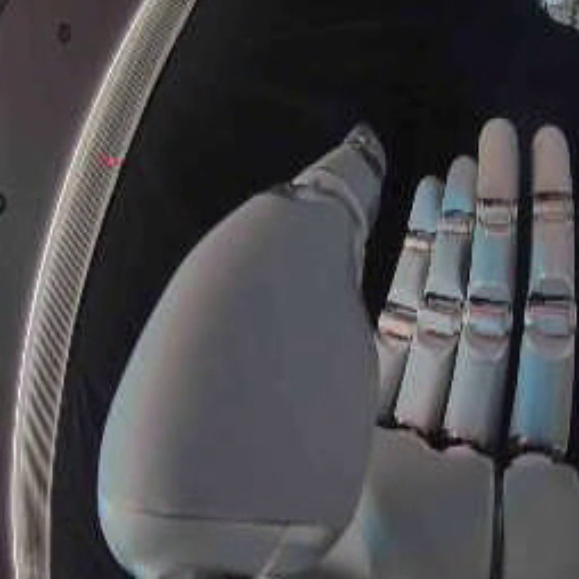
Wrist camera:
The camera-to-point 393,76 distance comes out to 0.70 m.
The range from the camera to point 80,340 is 1.30 m.
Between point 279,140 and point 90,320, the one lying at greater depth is point 90,320.
